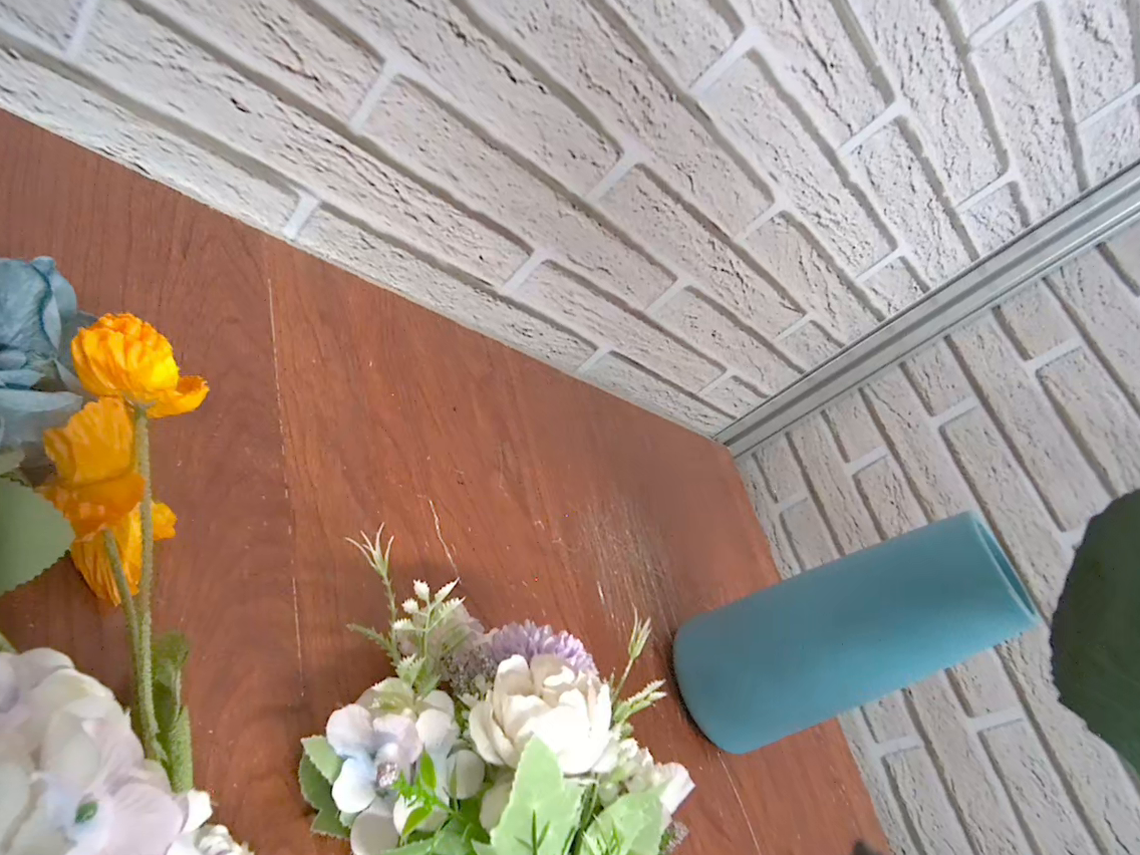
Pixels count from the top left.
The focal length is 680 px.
Which way would a fan aimed from the teal cylinder vase at the white bloom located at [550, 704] push the air, left or right as seen by the camera?
(A) left
(B) right
(A) left
Sweeping the gripper from the image's left edge toward its right edge, which object does it meet first, the white bloom or the teal cylinder vase?
(A) the white bloom
(B) the teal cylinder vase
(A) the white bloom
Suppose the white bloom and the teal cylinder vase were aligned directly in front of the lens, one behind the other. Which would be hidden, the white bloom or the teal cylinder vase?
(A) the white bloom
(B) the teal cylinder vase
(B) the teal cylinder vase
